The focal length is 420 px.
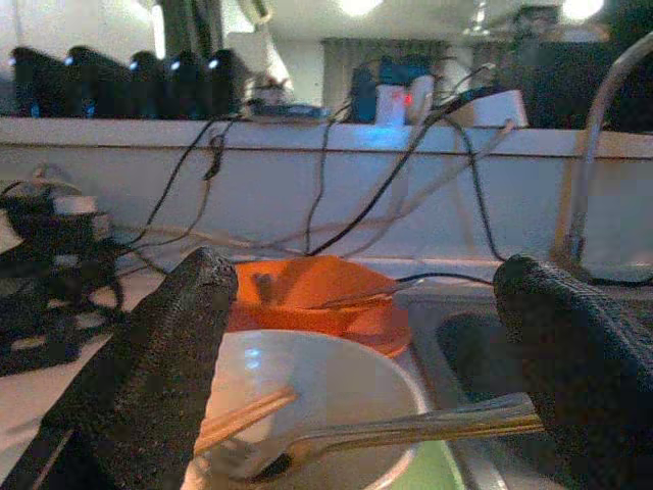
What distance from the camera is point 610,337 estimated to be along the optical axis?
0.209 feet

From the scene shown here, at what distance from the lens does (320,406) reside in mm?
260

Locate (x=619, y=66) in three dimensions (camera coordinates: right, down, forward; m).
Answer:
(0.336, -0.209, 0.476)

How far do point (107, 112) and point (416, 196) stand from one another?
0.477 meters

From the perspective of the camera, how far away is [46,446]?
0.052 metres

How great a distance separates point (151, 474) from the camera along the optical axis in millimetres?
63

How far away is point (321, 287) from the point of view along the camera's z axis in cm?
49.8

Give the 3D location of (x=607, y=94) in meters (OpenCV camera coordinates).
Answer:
(0.338, -0.186, 0.500)

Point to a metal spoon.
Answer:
[407, 428]

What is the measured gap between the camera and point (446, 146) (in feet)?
1.837

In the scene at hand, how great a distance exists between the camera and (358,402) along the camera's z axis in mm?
247

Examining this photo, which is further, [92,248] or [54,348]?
[92,248]

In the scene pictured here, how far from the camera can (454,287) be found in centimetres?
59.8

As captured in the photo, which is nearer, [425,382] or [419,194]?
[425,382]

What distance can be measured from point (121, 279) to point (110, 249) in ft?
0.155

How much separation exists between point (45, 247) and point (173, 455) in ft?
1.785

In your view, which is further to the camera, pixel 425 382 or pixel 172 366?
pixel 425 382
